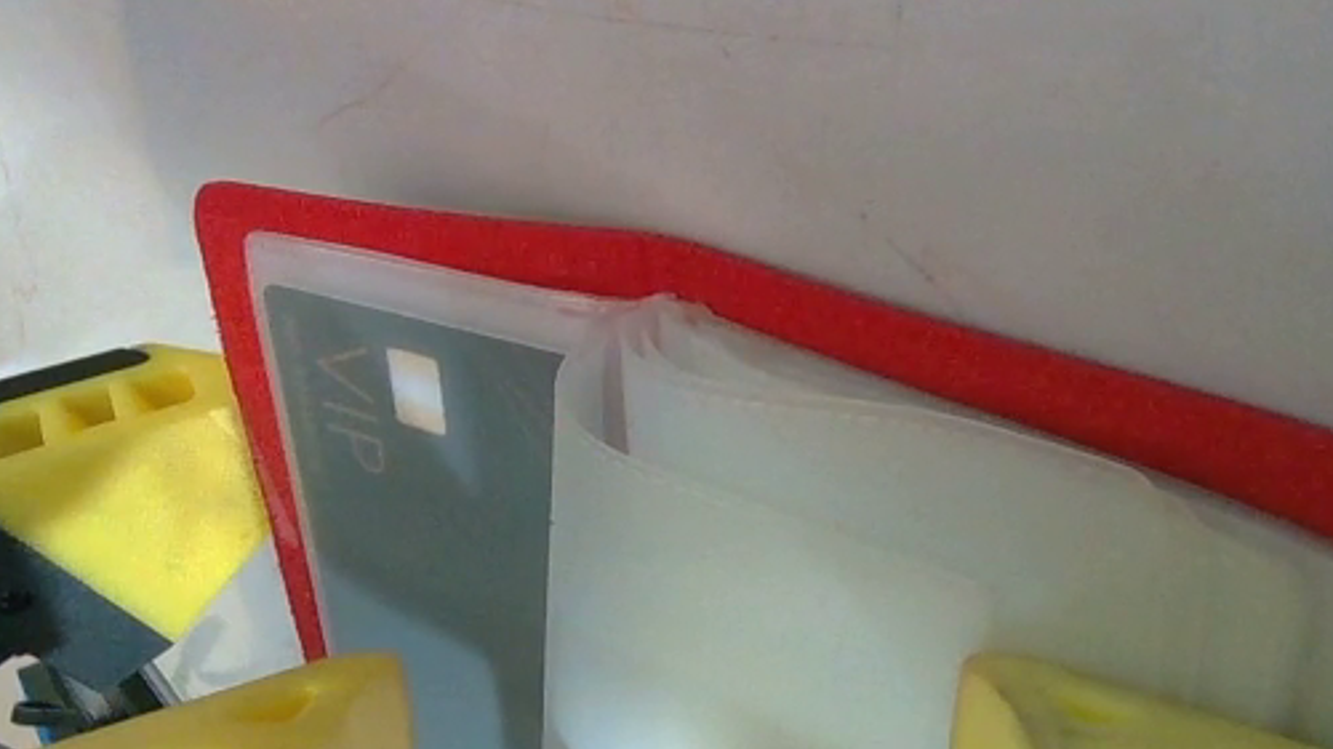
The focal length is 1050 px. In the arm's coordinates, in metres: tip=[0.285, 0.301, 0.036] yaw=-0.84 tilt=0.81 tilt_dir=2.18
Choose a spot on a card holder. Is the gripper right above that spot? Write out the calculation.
Card holder: pixel (1027, 387)
Where the gripper would land: (815, 618)
Offset right in the image ≈ 0.016 m
Offset up in the image ≈ 0.030 m
Image right, in the arm's axes = (cos(yaw), sin(yaw)) = (cos(-0.84), sin(-0.84)) = (0.667, -0.745)
Image up, in the arm's axes = (-sin(yaw), cos(yaw)) = (0.745, 0.667)
Move = offset right × image right + offset up × image up = 0.016 × (0.667, -0.745) + 0.030 × (0.745, 0.667) = (0.033, 0.008) m
New position = tip + move = (0.285, 0.301) + (0.033, 0.008) = (0.318, 0.309) m
Length of the move = √(0.033² + 0.008²) = 0.034 m
Lined up (within 0.02 m)? 0.034 ≥ 0.02, so no
